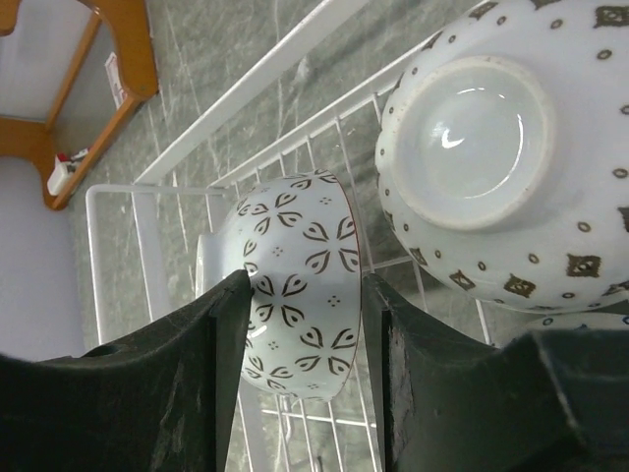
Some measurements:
d_depth(the surface at (34, 237), the surface at (532, 63)): 27 in
depth of the surface at (282, 110): 12 in
viewer distance to the surface at (395, 436): 3 in
